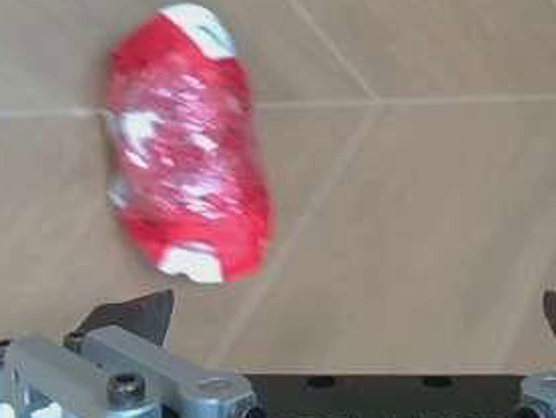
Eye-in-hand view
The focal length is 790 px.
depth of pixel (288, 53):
379 mm
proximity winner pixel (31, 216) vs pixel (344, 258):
Pixel (31, 216)
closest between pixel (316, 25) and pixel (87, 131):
Pixel (87, 131)
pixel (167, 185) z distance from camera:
301 mm
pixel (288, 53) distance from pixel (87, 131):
110 mm
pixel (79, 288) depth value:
313 mm
